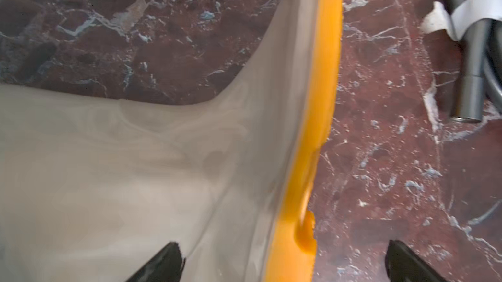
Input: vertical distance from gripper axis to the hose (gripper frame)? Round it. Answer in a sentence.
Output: I'd say 5 cm up.
